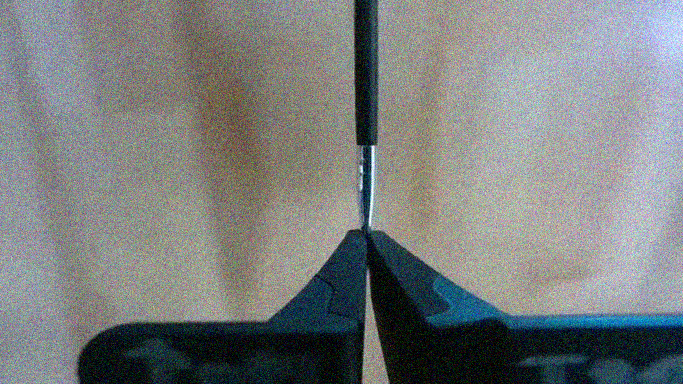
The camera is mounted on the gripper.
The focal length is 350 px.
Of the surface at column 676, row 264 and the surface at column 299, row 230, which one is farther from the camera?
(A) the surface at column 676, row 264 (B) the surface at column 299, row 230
A
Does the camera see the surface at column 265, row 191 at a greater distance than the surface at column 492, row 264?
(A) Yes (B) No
B
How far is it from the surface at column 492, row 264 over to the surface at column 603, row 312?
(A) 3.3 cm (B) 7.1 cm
B
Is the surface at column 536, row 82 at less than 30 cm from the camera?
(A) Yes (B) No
A
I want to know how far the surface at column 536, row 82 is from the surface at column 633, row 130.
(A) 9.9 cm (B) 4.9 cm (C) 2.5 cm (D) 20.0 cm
B
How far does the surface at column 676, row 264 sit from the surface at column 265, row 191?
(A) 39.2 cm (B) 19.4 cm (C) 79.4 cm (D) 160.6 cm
B
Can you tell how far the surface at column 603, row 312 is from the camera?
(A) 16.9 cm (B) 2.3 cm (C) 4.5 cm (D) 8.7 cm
A
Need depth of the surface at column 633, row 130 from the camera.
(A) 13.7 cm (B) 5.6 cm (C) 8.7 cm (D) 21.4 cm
A
